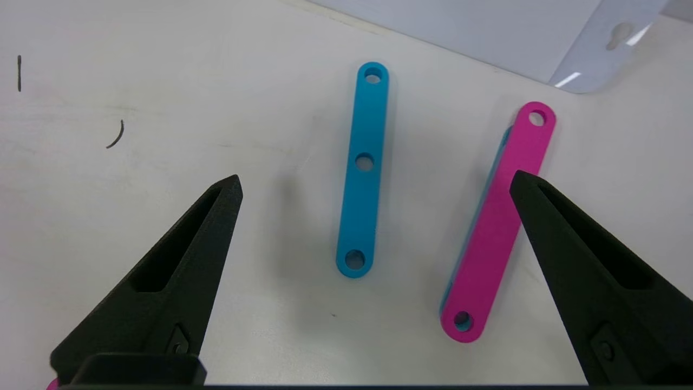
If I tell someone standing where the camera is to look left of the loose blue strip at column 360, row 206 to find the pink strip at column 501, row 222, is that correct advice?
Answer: no
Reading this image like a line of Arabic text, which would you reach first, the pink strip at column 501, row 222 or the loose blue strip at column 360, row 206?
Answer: the pink strip
